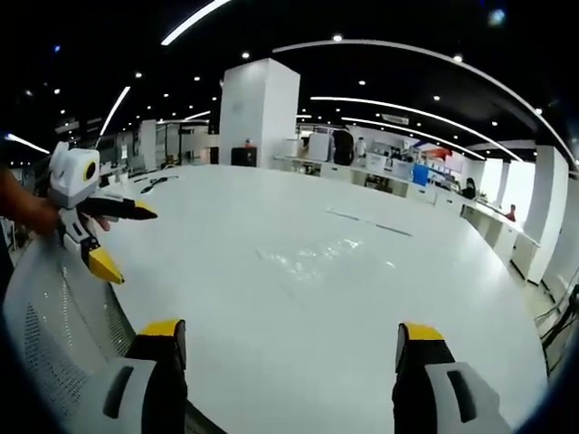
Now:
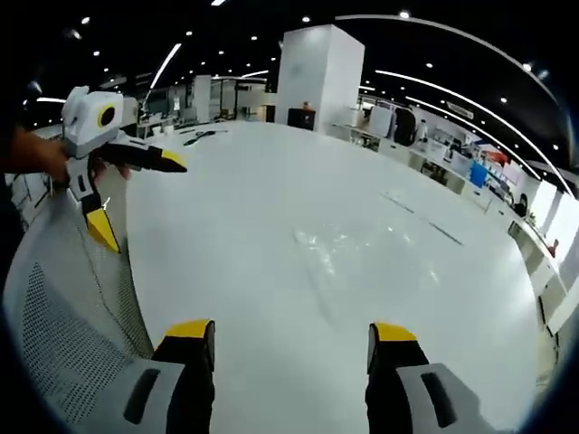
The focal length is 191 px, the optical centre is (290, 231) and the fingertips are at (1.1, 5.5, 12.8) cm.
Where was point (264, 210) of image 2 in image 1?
[229, 240]
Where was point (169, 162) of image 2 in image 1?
[142, 210]
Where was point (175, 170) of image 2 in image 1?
[148, 217]
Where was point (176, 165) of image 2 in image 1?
[148, 212]
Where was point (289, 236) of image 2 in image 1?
[255, 257]
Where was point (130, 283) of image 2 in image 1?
[122, 323]
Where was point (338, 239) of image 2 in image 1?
[300, 253]
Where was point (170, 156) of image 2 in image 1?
[142, 205]
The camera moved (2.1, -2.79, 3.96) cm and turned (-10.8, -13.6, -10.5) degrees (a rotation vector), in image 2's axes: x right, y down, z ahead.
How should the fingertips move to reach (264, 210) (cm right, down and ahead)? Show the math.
In image 1: (229, 240)
Lens distortion: too large to triangulate
Depth by eye ≈ 35.6 cm
Right of the camera = (x - centre x) × depth / focal length = (264 - 290) × 35.6 / 191 = -4.8 cm
Down from the camera = (y - centre y) × depth / focal length = (210 - 231) × 35.6 / 191 = -3.9 cm
Offset = (right, down, depth) - fingertips = (-4.8, -3.9, 35.6) - (1.1, 5.5, 12.8) = (-5.9, -9.4, 22.8) cm
If I closed now, would that point be between the fingertips? no
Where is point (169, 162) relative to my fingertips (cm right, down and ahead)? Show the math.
In image 1: (142, 210)
Lens distortion: too large to triangulate
Depth by eye ≈ 22.3 cm
Right of the camera ≈ -17.5 cm
Down from the camera ≈ -10.0 cm
Offset = (right, down, depth) - fingertips = (-17.5, -10.0, 22.3) - (1.1, 5.5, 12.8) = (-18.6, -15.5, 9.5) cm
If I closed now, would that point be between the fingertips? no
